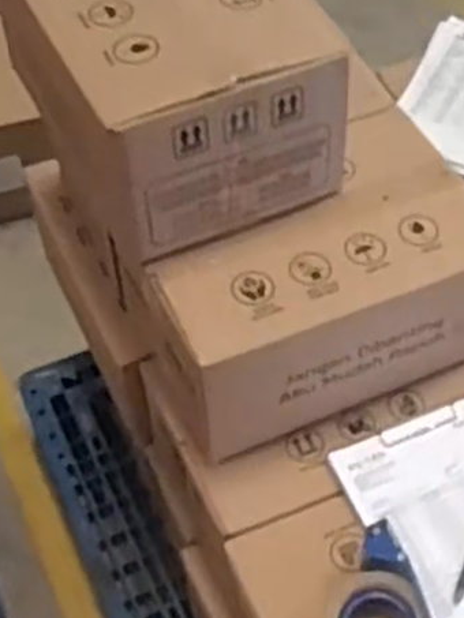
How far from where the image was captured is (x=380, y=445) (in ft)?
3.59

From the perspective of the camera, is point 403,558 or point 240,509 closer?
point 403,558

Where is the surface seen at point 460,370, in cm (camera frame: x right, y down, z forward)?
(26.4, 7.1, 115.8)

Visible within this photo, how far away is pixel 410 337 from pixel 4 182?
3.375ft

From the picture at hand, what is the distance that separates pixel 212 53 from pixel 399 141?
0.27 metres

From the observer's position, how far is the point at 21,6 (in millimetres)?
1023

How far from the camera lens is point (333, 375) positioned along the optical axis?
1.06 meters

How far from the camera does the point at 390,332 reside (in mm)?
1046

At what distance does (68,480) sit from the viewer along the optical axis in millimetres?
1507

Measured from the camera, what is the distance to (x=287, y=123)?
0.98 m

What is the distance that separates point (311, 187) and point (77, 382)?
25.68 inches

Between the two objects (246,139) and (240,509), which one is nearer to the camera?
(246,139)

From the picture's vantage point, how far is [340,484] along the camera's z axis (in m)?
1.07

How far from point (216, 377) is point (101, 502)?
0.58 meters

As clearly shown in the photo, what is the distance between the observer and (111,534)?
1458 mm

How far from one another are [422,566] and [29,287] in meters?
1.16

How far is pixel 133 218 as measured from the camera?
38.97 inches

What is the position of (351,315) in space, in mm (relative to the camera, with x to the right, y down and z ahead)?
(119, 7, 1006)

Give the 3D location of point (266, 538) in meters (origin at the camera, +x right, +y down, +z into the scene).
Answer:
(0.036, 0.233, 1.030)

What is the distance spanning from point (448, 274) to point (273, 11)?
314 millimetres

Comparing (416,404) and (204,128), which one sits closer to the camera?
(204,128)
